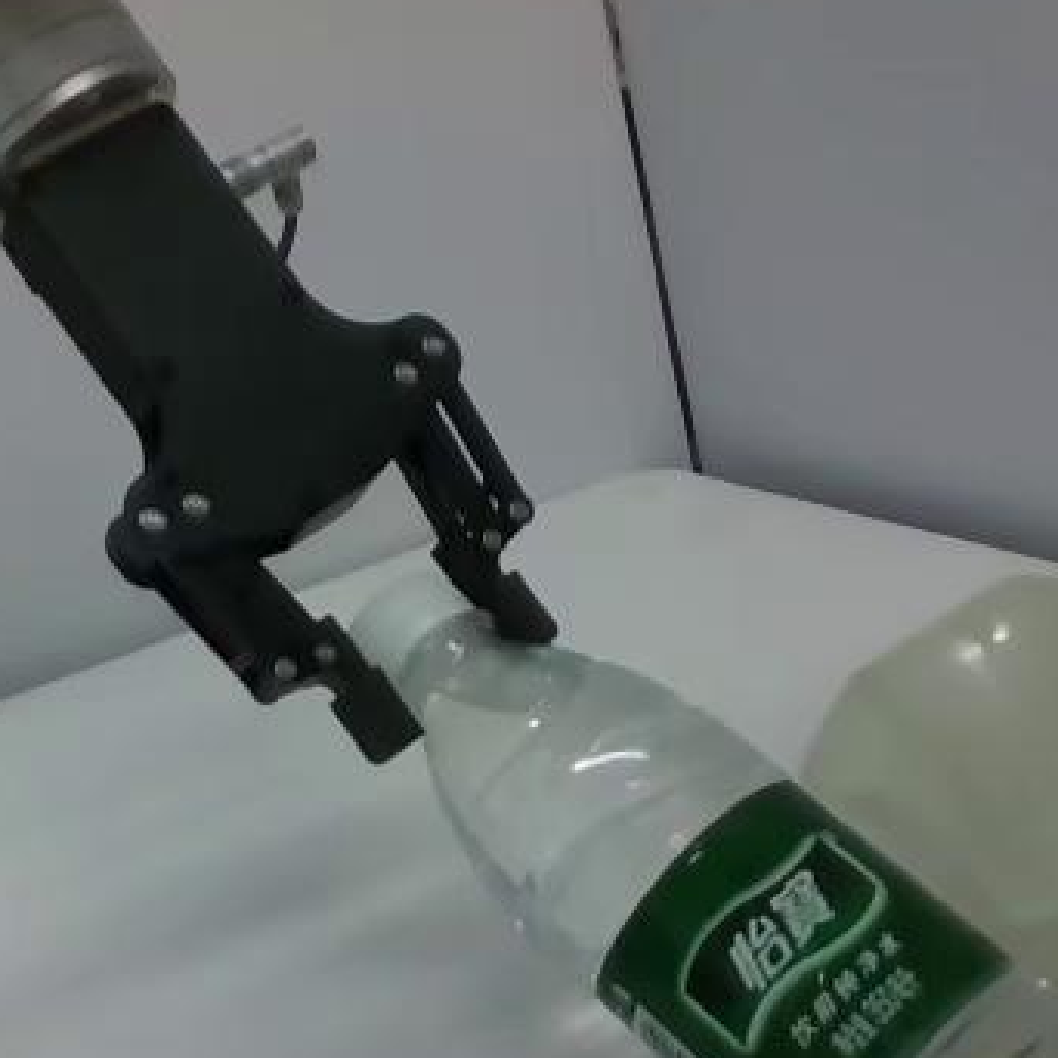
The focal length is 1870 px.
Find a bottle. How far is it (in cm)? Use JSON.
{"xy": [861, 1034], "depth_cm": 33.6}
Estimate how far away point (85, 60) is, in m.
0.379
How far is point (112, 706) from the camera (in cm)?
80.3
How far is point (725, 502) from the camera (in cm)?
85.6
